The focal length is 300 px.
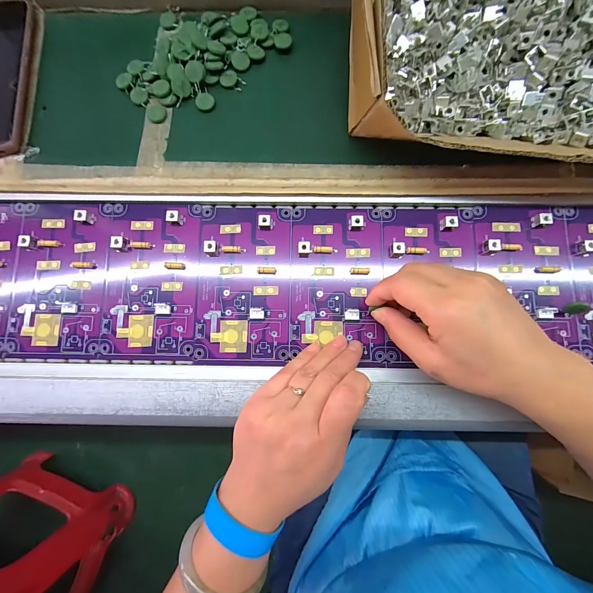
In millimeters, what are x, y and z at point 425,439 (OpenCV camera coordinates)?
(170, 189, 399)

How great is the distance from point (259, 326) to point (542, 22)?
1.076ft

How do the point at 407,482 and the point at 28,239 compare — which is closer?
the point at 28,239

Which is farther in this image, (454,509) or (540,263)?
(454,509)

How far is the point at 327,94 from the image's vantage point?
0.28m

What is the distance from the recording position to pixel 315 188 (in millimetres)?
271

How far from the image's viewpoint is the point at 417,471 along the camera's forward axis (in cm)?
35.6

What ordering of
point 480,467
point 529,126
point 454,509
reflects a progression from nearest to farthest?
point 529,126 < point 454,509 < point 480,467

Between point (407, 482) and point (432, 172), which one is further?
point (407, 482)

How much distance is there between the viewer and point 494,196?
27.6 cm

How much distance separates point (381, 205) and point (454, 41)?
0.14 meters

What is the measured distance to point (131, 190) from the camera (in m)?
0.27

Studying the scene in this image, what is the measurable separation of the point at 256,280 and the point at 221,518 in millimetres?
184

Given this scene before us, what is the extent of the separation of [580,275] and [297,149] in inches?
10.96

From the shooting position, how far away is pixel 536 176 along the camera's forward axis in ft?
0.89

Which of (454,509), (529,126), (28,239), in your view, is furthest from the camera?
(454,509)

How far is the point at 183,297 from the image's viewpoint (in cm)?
27.0

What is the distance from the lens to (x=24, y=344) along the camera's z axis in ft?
0.87

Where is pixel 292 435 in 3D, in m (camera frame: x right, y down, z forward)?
(-0.003, 0.091, 0.197)

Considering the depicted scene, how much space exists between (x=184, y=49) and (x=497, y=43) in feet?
0.88

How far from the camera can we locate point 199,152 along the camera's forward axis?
0.27 m

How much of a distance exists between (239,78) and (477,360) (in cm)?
31.3

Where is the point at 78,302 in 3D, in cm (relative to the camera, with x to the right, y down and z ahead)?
(-19.5, 0.5, 27.0)
